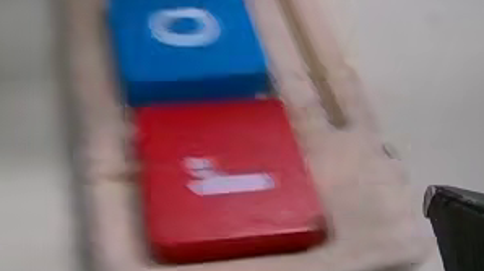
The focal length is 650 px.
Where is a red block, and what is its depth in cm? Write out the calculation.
Pixel: (228, 192)
Edge pixels: (142, 187), (307, 172)
Size in pixels = √((307 − 142)² + (187 − 172)²) = 166 px
True size ≈ 3.2 cm
Distance = focal length × true size / size in pixels = 650 × 3.2 / 166 = 12.5 cm
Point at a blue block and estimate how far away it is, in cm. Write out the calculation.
Pixel: (185, 41)
Edge pixels: (115, 47), (257, 36)
Size in pixels = √((257 − 115)² + (47 − 36)²) = 142 px
True size ≈ 3.2 cm
Distance = focal length × true size / size in pixels = 650 × 3.2 / 142 = 14.6 cm
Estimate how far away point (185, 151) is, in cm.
12.6
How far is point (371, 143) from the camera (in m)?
0.14
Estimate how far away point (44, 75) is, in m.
0.15
